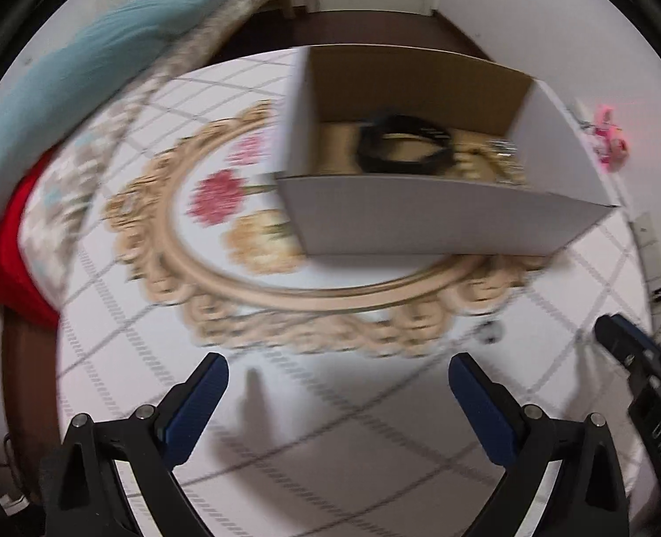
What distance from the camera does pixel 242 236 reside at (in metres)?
0.160

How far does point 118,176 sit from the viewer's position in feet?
0.646

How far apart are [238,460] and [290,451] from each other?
32mm

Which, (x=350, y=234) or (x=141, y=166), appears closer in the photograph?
(x=350, y=234)

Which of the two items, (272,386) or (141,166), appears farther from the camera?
(141,166)

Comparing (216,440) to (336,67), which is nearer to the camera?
(216,440)

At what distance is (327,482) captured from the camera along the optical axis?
10.9 cm

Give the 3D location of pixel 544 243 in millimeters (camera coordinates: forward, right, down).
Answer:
(125, 129, -16)

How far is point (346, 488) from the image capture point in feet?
0.351

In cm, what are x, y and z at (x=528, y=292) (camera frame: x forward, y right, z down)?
(13.6, 12.5, 1.4)

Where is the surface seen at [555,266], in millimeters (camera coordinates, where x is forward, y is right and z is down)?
(140, 157, -2)

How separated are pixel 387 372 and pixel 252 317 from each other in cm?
7.8

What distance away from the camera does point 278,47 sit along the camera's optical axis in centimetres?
100.8

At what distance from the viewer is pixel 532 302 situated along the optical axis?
13.4 cm

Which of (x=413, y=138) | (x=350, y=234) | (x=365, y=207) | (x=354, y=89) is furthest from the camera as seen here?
(x=413, y=138)

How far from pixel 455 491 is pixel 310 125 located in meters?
0.245

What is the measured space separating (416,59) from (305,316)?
176mm

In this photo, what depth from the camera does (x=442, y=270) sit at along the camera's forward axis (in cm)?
14.5

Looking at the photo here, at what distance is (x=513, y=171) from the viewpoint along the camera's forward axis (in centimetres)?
16.2

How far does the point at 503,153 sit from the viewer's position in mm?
170

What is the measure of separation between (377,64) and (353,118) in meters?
0.051

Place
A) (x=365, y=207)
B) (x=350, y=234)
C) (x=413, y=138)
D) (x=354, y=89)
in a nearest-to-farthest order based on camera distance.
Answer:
1. (x=365, y=207)
2. (x=350, y=234)
3. (x=354, y=89)
4. (x=413, y=138)

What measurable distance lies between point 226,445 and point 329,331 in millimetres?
88
